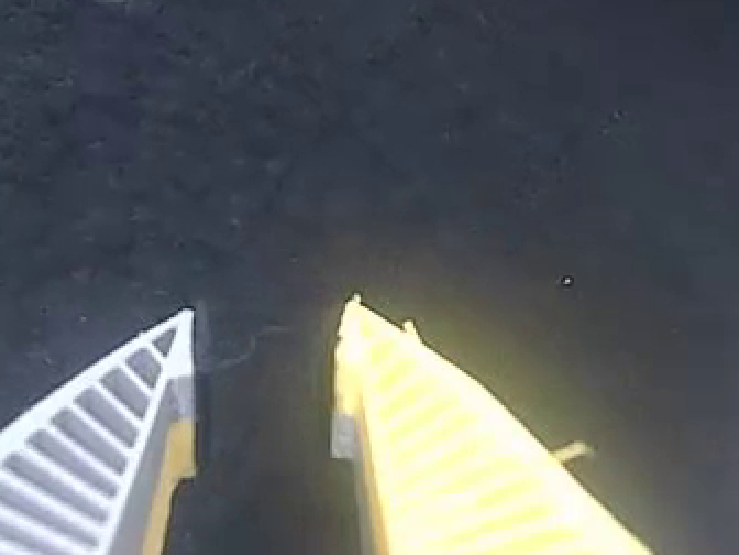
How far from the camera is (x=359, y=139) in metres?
0.22

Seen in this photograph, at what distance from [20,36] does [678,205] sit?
16.5 cm

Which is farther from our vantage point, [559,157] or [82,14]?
[559,157]

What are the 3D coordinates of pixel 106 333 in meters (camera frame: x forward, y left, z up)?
(0.182, 0.048, -0.010)

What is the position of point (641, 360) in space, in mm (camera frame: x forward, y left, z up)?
(235, -62, -18)

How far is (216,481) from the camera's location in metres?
0.18

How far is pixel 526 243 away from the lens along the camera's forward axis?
0.23m

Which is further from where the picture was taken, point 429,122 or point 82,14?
point 429,122

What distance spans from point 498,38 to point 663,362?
0.292 feet

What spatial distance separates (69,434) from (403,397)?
4.0cm

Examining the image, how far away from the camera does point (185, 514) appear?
6.95 inches

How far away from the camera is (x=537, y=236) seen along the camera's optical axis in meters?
0.24

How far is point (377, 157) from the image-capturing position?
8.83 inches

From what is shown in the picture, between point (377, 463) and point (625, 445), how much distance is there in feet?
0.41

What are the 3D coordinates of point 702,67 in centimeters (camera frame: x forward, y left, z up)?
(28.5, -9.4, 6.0)

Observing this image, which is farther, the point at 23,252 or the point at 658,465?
the point at 658,465

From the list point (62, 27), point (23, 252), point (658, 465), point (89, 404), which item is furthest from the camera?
point (658, 465)

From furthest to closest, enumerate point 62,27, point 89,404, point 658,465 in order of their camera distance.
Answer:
point 658,465 → point 62,27 → point 89,404

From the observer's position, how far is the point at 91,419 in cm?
11.0

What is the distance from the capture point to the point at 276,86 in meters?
0.22

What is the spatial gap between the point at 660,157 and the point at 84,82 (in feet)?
0.49

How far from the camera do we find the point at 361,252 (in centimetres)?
21.3

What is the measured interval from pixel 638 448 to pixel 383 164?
0.08 meters
